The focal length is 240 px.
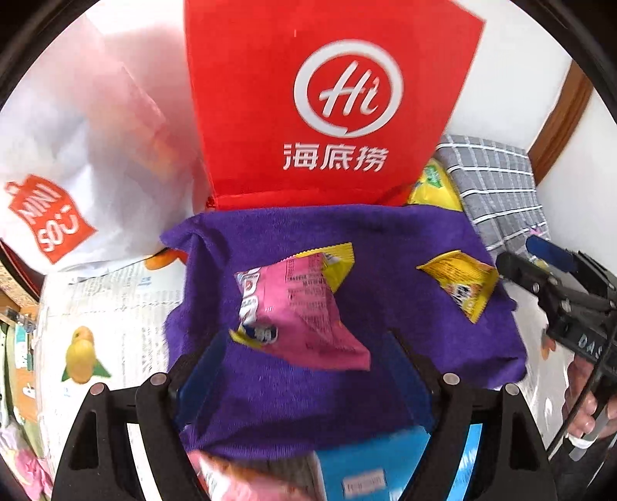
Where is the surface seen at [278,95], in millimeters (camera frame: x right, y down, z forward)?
(-18, -119, 132)

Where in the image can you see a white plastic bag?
(77,154)

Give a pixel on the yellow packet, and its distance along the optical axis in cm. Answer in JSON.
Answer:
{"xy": [459, 278], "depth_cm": 20.5}

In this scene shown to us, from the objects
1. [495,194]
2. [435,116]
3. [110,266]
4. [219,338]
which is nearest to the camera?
[219,338]

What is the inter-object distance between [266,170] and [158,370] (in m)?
0.200

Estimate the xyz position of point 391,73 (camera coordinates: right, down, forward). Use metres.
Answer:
(0.064, -0.143, 0.122)

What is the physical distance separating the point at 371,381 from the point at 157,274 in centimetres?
22.8

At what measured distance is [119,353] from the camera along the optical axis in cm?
16.4

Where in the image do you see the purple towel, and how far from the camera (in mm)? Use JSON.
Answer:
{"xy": [386, 239], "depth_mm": 257}

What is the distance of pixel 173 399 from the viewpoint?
2.41 inches

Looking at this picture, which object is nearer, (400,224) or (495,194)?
(400,224)

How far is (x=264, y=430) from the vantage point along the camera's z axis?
141mm

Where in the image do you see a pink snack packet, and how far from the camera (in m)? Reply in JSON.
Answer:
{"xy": [297, 305], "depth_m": 0.148}

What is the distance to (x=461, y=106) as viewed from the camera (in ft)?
0.816

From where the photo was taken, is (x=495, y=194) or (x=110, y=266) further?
(x=495, y=194)

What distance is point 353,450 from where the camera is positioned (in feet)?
0.359

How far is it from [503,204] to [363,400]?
37.5 cm

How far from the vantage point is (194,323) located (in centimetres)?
16.2

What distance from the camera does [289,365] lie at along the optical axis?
18.2 centimetres

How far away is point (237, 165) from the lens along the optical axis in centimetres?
18.1

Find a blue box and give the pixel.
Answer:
(366, 470)

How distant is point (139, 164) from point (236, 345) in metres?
0.169
